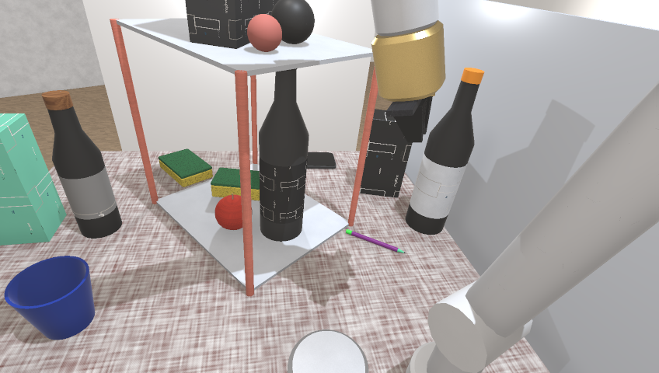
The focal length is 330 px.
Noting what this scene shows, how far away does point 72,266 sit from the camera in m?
0.42

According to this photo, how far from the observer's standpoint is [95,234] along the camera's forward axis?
1.781 feet

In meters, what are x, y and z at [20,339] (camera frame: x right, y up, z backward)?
(-0.369, -0.184, -0.399)

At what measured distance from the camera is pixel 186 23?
497mm

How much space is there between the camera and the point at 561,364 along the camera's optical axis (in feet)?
1.49

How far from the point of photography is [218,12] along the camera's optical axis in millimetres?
373

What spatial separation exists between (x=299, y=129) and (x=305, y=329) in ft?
0.91

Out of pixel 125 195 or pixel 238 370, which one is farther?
pixel 125 195

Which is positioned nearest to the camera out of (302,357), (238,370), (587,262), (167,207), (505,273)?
(587,262)

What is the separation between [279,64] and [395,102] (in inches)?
5.16

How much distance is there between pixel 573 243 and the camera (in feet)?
0.71

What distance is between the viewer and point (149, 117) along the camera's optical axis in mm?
1065

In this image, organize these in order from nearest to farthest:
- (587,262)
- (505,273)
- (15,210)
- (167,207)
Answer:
(587,262)
(505,273)
(15,210)
(167,207)

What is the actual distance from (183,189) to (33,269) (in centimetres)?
30.5

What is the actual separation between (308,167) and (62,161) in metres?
0.47

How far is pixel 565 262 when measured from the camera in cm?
22.5

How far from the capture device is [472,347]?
294mm

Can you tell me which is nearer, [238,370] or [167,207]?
[238,370]

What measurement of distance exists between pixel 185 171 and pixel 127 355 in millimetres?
380

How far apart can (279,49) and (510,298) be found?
0.36 m

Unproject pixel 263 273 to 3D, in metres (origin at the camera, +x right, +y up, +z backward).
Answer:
(-0.103, -0.134, -0.516)

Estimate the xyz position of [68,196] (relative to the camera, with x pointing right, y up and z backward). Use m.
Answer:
(-0.394, -0.015, -0.503)

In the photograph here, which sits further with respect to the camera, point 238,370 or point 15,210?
point 15,210
